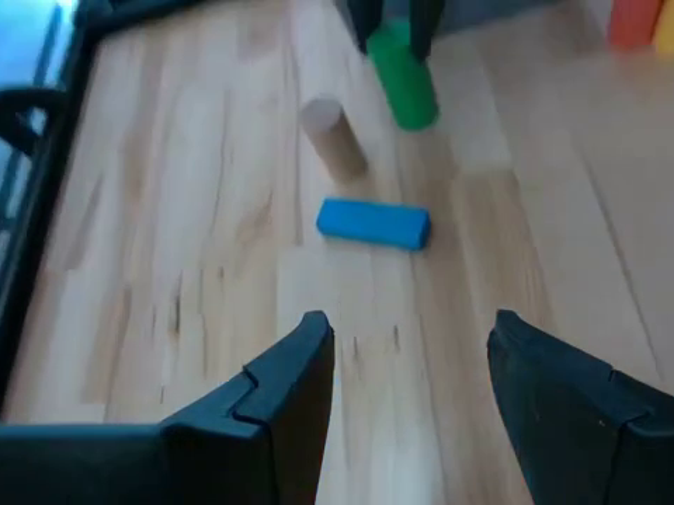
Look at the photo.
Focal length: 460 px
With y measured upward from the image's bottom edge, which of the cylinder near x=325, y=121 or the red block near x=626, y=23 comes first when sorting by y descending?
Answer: The red block.
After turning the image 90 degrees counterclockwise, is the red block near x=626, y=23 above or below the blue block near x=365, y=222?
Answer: Above.
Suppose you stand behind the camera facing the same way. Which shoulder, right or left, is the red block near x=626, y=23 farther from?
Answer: Left.
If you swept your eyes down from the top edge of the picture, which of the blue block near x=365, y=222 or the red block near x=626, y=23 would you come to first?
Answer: The red block.
